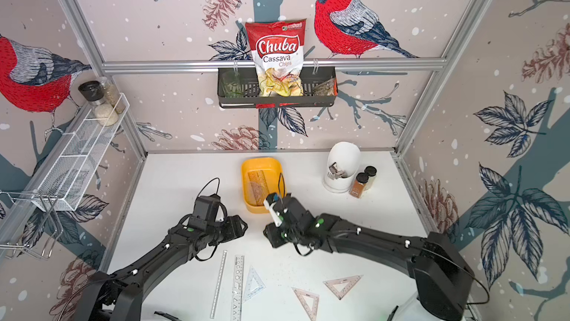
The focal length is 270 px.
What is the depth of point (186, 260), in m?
0.605
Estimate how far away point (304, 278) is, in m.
0.864
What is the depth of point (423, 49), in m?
0.931
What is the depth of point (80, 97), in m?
0.807
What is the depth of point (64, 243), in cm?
80.0
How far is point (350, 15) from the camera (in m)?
0.857
